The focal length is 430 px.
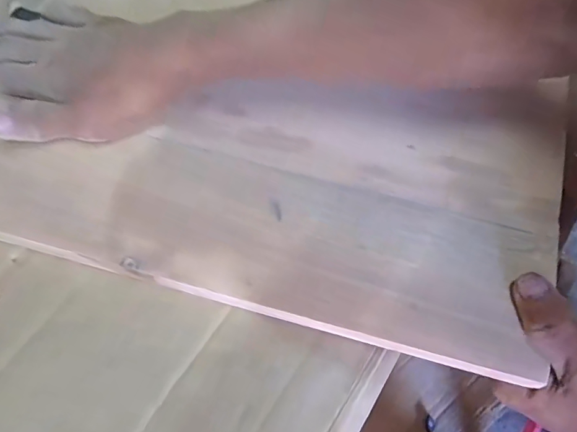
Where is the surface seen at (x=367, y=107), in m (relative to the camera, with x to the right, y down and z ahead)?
(0.053, -0.069, 0.286)

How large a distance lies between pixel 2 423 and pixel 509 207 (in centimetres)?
29.6

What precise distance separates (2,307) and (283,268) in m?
0.162

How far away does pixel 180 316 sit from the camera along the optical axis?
24.4cm

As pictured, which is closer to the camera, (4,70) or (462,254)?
(462,254)

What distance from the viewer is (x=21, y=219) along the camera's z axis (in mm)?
267

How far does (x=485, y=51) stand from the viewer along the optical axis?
21.3 cm

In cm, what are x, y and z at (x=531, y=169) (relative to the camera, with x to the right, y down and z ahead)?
(15.0, -2.8, 25.6)

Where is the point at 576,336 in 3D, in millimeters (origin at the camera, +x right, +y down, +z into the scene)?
(138, 58, 188)

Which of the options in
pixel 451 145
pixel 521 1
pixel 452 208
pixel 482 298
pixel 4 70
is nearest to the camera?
pixel 521 1

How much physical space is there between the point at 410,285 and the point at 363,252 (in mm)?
32

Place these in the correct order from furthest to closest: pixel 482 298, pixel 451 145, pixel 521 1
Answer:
pixel 451 145
pixel 482 298
pixel 521 1

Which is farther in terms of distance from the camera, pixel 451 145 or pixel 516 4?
pixel 451 145

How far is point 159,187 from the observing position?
265mm

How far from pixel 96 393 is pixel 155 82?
173mm

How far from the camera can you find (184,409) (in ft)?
0.715

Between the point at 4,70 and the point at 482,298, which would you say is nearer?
the point at 482,298

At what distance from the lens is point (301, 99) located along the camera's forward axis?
0.291 m

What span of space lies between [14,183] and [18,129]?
0.106ft

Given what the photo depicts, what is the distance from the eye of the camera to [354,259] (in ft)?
0.773

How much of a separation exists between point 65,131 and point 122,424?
17.0 cm

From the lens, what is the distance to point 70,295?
10.05 inches

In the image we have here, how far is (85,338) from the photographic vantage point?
24.1 cm
